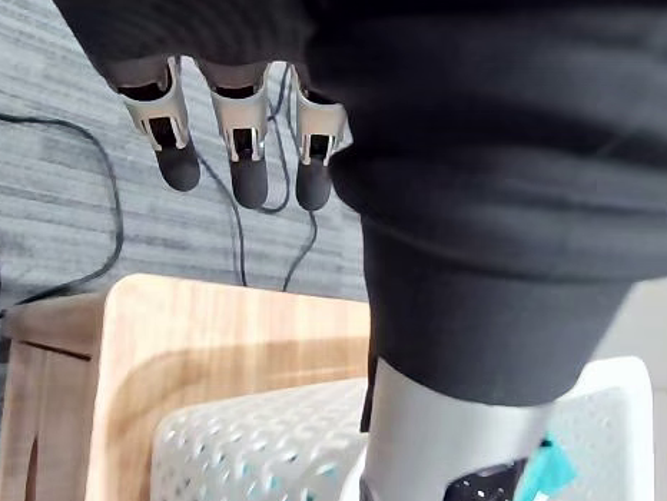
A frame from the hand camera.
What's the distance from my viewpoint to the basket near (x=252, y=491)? 13.2 cm.
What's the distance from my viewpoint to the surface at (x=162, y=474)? 18.3 cm.
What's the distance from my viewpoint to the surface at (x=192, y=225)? 70.3 cm.
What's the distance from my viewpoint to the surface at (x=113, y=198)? 62.4 cm.
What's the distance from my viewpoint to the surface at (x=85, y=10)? 7.7 cm.
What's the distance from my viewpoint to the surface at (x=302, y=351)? 26.2 cm.
